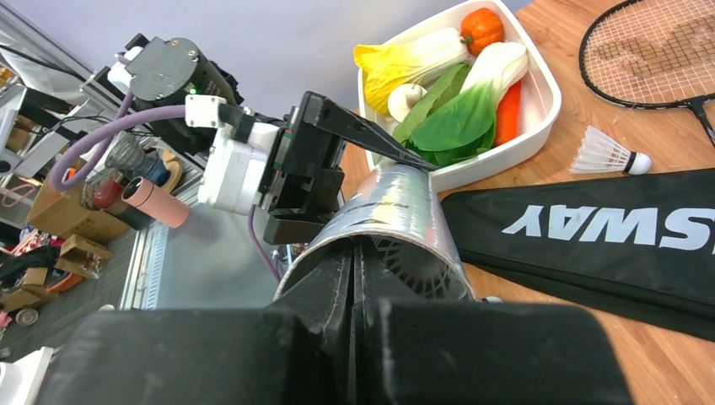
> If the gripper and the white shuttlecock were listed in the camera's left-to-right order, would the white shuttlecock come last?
yes
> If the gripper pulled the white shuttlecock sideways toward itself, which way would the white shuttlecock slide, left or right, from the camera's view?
left
